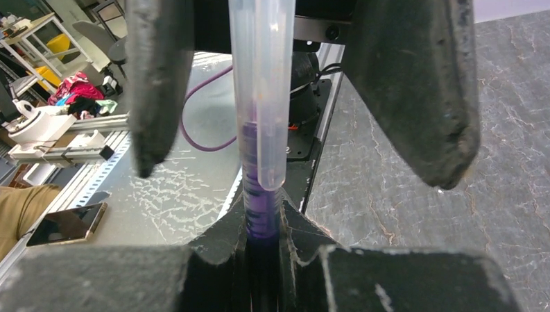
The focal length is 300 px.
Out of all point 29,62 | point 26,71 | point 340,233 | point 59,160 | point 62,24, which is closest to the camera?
point 340,233

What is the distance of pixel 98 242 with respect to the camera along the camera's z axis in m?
0.509

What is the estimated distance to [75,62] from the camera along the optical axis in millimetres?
4067

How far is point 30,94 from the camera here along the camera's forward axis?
3.149m

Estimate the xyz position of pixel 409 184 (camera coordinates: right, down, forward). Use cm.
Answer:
(16.8, 3.6, 37.8)

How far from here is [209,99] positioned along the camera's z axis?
70.9 cm

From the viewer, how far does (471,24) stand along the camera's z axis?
63 millimetres

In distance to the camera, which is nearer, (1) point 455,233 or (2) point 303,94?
(1) point 455,233

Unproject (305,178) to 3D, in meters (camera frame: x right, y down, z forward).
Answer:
(0.045, 0.033, 0.443)

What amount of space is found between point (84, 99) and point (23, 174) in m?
0.888

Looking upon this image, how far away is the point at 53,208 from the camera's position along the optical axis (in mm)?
634

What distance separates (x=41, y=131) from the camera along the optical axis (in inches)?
31.30

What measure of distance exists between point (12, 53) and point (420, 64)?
4.221 meters

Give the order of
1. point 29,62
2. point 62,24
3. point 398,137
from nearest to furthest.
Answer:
point 398,137 < point 29,62 < point 62,24

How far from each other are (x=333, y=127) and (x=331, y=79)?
13.6 centimetres

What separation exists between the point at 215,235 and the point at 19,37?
4973mm

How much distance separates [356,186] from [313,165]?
7.8 cm

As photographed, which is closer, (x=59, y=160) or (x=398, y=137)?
(x=398, y=137)

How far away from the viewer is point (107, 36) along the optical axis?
2261 mm

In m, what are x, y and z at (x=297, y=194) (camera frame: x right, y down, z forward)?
(0.032, 0.054, 0.429)

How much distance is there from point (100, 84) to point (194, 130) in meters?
3.132

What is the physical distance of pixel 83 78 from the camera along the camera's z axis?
3002 mm

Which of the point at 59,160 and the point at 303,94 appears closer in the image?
the point at 303,94
